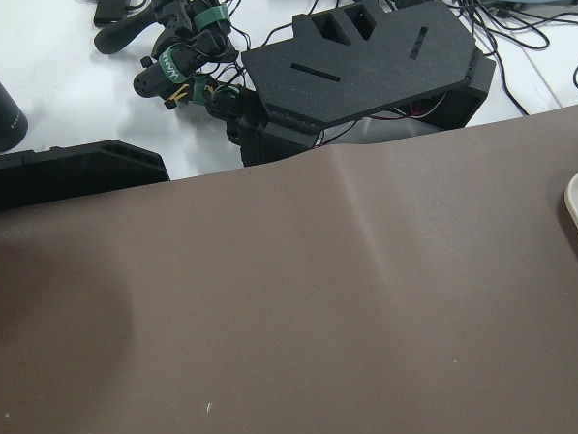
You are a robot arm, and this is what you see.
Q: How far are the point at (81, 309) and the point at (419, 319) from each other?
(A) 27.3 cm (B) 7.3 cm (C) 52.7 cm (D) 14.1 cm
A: (A)
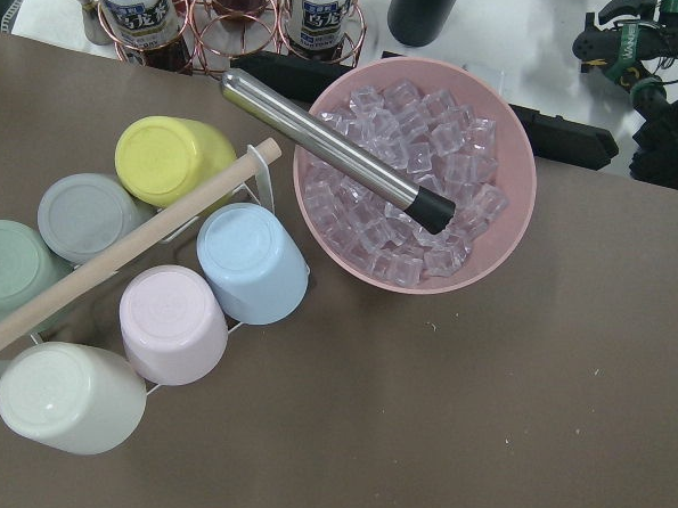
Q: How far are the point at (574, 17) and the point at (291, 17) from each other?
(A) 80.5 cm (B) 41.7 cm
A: (B)
